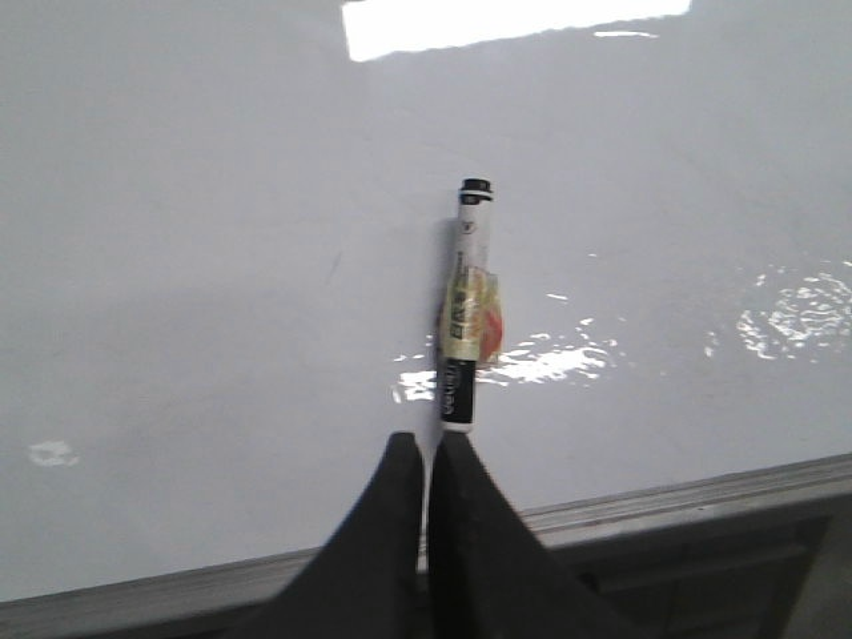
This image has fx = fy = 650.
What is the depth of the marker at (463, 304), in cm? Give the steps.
True size ≈ 1.6 cm
Edges: (445, 302), (480, 306)
Apparent size = sqrt((480 - 445)^2 + (306 - 302)^2) = 35 px
Distance from the camera = focal length * true size / apparent size = 650 * 1.6 / 35 = 29.7 cm
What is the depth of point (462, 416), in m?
0.283
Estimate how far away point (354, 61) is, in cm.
31.2
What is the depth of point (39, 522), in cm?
28.1
